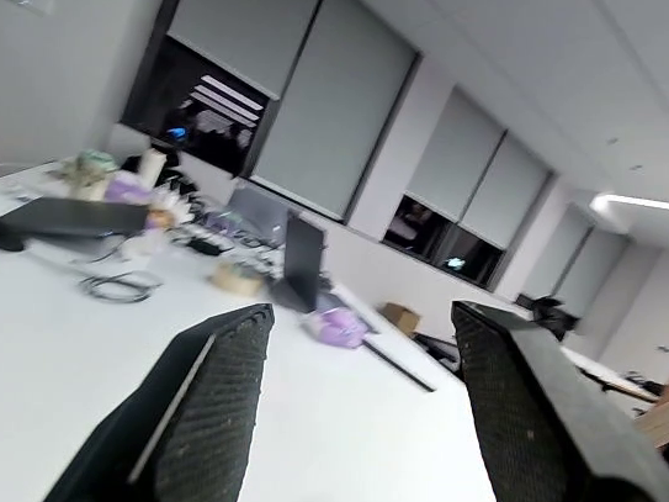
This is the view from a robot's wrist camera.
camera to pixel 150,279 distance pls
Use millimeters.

765

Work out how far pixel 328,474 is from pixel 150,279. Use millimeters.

545

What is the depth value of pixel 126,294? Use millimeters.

651

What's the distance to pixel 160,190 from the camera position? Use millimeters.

1444

